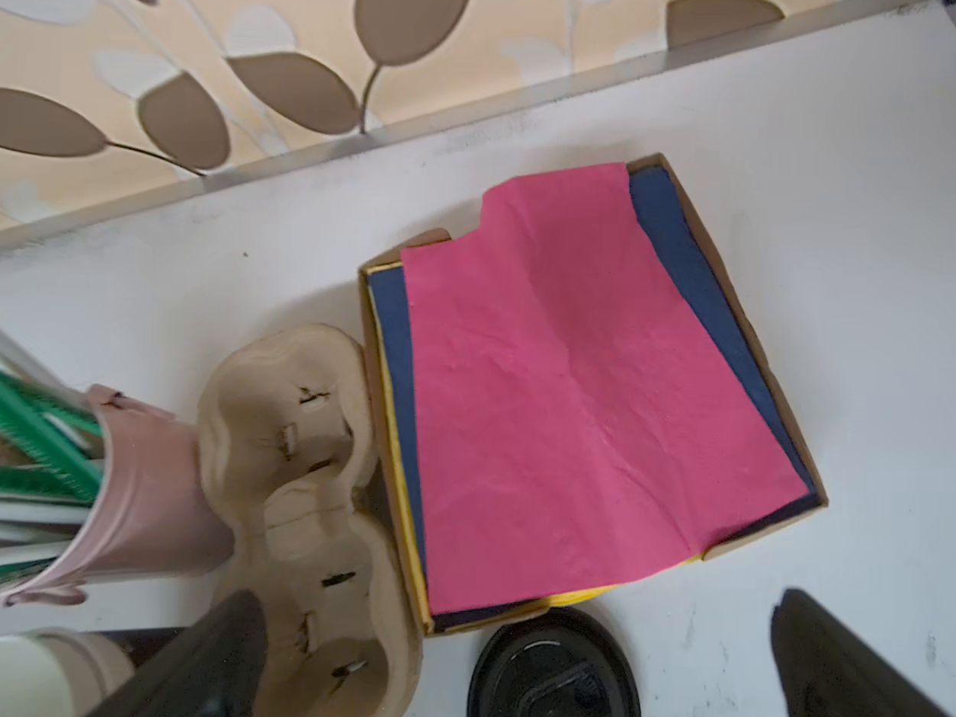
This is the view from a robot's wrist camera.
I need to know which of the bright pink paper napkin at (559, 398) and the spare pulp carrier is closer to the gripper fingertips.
The bright pink paper napkin
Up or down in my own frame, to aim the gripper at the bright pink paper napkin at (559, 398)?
Down
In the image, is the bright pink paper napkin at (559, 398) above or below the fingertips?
Above
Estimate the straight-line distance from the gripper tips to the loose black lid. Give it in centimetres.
~20.7 cm
